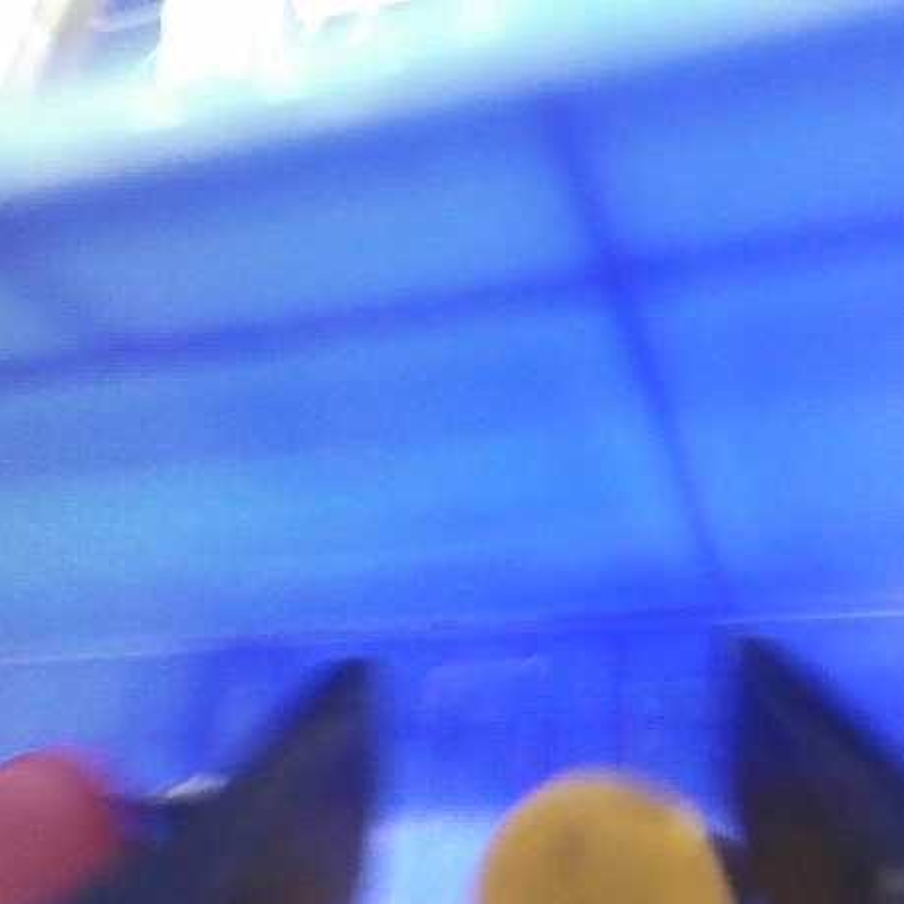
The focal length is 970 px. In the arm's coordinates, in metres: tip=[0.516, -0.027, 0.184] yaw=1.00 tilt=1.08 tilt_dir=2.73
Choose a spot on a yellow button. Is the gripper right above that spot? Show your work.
Yellow button: at (605, 873)
Spot straight below the gripper: (605, 795)
Gap right in the picture: about 0.000 m
Gap up in the picture: about -0.011 m
Picture right, in the arm's axes = (cos(yaw), sin(yaw)) = (cos(1.00), sin(1.00)) = (0.540, 0.841)
Picture up, in the arm's axes = (-sin(yaw), cos(yaw)) = (-0.841, 0.540)
Move = gap right * picture right + gap up * picture up = 0.000 * (0.540, 0.841) + (-0.011) * (-0.841, 0.540) = (0.009, -0.006) m
Target = tip + move = (0.516, -0.027) + (0.009, -0.006) = (0.525, -0.033) m
Distance to move = sqrt(0.009^2 + (-0.006)^2) = 0.011 m
Lined up (within 0.02 m)? 0.011 < 0.02, so yes
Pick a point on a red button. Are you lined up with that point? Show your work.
Red button: at (20, 845)
Spot straight below the gripper: (605, 795)
Gap right in the picture: about -0.093 m
Gap up in the picture: about 0.003 m
Picture right, in the arm's axes = (cos(yaw), sin(yaw)) = (cos(1.00), sin(1.00)) = (0.540, 0.841)
Picture up, in the arm's axes = (-sin(yaw), cos(yaw)) = (-0.841, 0.540)
Move = gap right * picture right + gap up * picture up = -0.093 * (0.540, 0.841) + 0.003 * (-0.841, 0.540) = (-0.053, -0.077) m
Target = tip + move = (0.516, -0.027) + (-0.053, -0.077) = (0.463, -0.104) m
Distance to move = sqrt((-0.053)^2 + (-0.077)^2) = 0.093 m
Lined up (within 0.02 m)? 0.093 >= 0.02, so no
